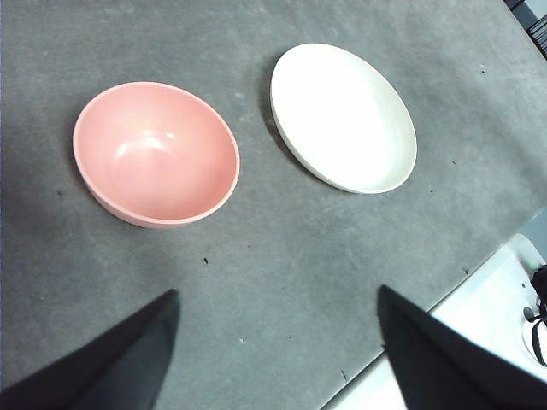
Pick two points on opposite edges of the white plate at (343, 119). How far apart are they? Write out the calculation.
Physical size ≈ 20.1 cm
Edge pixels: (281, 58), (403, 181)
Size in the image = sqrt((403 - 281)^2 + (181 - 58)^2) = 173 px
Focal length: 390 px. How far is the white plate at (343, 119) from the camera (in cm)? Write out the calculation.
Depth = focal length * physical size / size in the image = 390 * 20.1 / 173 = 45.3 cm
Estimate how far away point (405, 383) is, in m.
0.100
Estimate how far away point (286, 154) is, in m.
0.420
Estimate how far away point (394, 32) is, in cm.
61.8
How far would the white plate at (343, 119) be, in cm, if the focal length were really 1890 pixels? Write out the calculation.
Depth = focal length * physical size / size in the image = 1890 * 20.1 / 173 = 219.6 cm
